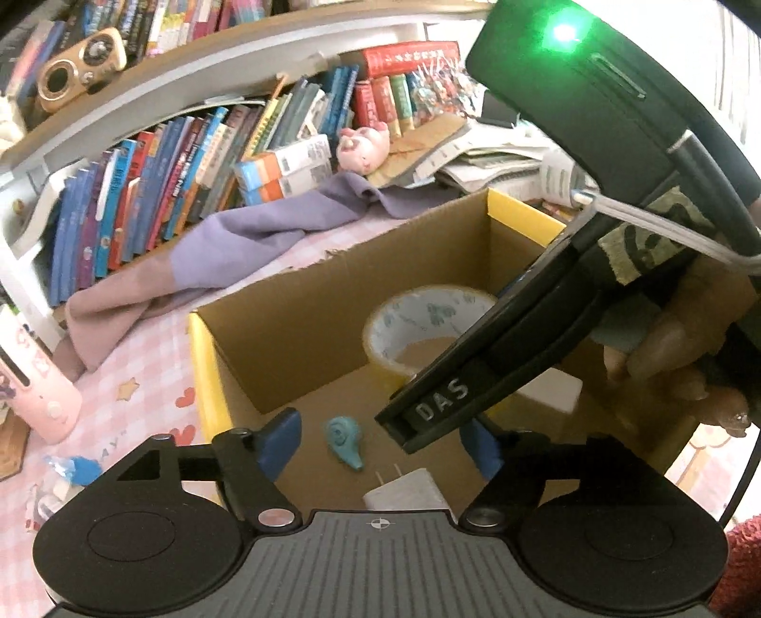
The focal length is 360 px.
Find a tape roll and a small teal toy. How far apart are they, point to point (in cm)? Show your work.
Tape roll: at (424, 328), depth ≈ 24.3 cm
Small teal toy: at (344, 442), depth ≈ 24.1 cm
Gap in the image plane ≈ 9.8 cm
Depth gap = 24.3 − 24.1 = 0.2 cm
Total distance = √(gap in the image plane² + depth gap²) = √(9.8² + 0.2²) = 9.8 cm
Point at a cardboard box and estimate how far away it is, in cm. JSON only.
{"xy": [305, 333], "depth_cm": 24.9}
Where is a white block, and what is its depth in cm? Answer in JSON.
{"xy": [552, 395], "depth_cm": 19.1}
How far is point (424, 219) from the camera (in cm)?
24.3
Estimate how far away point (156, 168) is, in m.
0.430
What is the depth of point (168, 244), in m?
0.499
